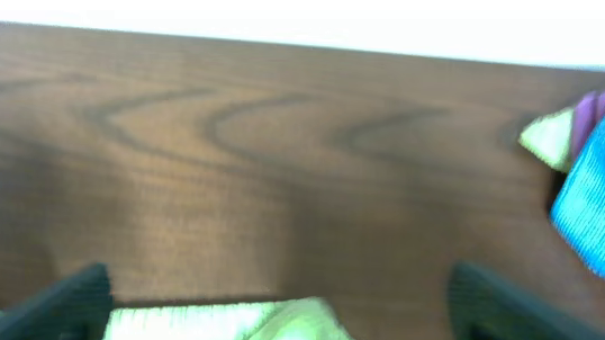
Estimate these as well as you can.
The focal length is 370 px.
How far left or right of the fingertips is the blue cloth @ column 595, row 205, in meters? Just the number. Count right as positive.
Answer:
+0.209
From the wrist camera view, how far is the purple cloth @ column 595, row 104 from the fingertips, in meters? Just the number.
Answer:
0.298
What is the remaining forward travel for the fingers to reach the blue cloth @ column 595, row 205, in meters? Just the number.
Answer:
0.130
